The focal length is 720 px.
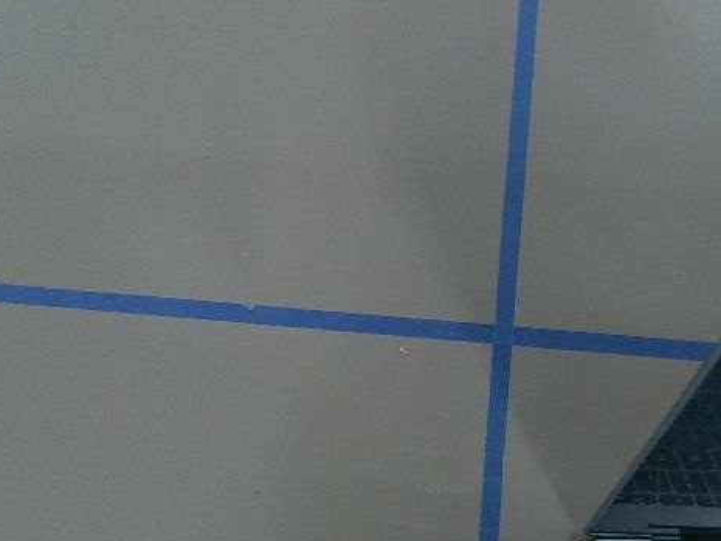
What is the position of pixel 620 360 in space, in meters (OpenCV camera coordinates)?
(0.134, 0.046, 0.362)

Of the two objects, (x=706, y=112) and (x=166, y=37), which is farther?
(x=166, y=37)

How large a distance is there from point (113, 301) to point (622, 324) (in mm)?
268

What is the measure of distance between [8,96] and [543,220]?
299mm

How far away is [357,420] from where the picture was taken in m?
0.372

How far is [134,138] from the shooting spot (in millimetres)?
401

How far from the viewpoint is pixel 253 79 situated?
0.398m

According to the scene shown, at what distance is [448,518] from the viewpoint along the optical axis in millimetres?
361

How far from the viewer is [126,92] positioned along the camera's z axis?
40.5 cm

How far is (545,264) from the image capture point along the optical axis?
371mm

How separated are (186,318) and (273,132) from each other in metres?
0.110

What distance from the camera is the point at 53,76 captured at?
41.0 centimetres

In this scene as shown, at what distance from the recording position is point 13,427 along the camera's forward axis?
15.35 inches

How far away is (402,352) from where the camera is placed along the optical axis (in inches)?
14.71

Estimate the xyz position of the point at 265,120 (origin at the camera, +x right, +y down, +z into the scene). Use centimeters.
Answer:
(-5.0, -8.0, 39.5)

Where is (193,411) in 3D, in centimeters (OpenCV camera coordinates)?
(-8.8, 7.5, 38.1)

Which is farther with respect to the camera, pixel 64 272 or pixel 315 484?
pixel 64 272

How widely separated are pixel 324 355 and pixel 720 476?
195 mm

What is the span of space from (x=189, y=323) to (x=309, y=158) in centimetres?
10.8

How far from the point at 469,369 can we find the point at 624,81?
0.565ft
